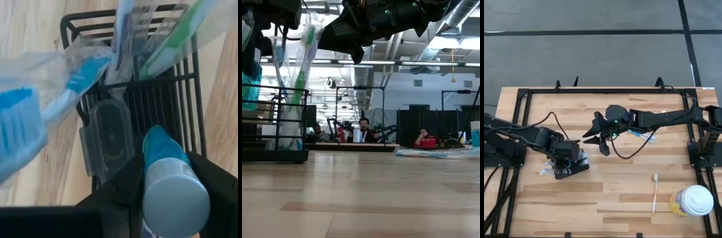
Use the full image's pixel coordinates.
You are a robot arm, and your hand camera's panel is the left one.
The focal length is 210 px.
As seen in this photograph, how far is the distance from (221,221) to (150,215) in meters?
0.022

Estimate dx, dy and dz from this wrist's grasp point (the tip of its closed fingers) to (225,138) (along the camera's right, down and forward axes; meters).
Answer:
(0.093, 0.002, 0.118)

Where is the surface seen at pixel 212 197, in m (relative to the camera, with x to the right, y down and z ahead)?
(0.031, 0.026, 0.067)

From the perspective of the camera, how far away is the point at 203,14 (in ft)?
0.306

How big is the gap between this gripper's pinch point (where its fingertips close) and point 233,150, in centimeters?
15.9

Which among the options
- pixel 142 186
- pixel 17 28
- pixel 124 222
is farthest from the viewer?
pixel 17 28

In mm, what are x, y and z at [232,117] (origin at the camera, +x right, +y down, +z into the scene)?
(126, -1, 221)

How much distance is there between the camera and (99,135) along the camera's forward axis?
13.7cm

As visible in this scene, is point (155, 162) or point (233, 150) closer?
point (155, 162)

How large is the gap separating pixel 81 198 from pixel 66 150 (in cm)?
5.6

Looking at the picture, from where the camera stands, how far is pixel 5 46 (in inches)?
8.77

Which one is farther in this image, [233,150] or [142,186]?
[233,150]

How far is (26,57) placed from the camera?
223 mm

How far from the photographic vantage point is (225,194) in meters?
0.060

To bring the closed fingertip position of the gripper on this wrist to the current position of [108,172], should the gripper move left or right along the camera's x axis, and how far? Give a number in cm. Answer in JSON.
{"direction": "left", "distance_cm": 3.1}

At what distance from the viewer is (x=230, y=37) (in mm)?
211

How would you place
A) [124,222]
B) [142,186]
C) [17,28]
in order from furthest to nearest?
[17,28] → [142,186] → [124,222]

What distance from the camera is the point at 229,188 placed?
0.063m

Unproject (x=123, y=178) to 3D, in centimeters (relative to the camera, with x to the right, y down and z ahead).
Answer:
(0.2, 2.1, 7.5)

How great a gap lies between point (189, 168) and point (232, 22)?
0.201 m

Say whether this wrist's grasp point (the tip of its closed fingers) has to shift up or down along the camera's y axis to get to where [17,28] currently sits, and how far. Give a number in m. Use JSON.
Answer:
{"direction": "up", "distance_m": 0.107}

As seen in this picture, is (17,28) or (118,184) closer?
(118,184)

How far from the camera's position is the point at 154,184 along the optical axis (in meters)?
0.066

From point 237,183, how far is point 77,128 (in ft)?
0.602

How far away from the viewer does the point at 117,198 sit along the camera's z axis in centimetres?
6.2

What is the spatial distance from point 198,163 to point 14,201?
8.88 inches
